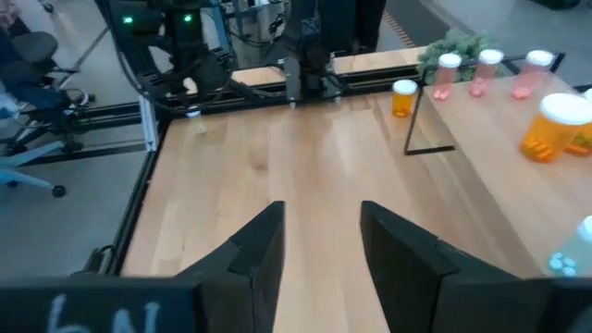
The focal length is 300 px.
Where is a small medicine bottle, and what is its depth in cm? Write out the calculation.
Location: (564, 115)
Edge pixels: (542, 162), (574, 95)
Size in pixels = √((574 − 542)² + (162 − 95)²) = 74 px
Physical size ≈ 7.6 cm
Depth = focal length × physical size ÷ size in pixels = 300 × 7.6 ÷ 74 = 30.8 cm
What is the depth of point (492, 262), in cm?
40.8
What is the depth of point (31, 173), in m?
1.804
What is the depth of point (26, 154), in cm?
175.7
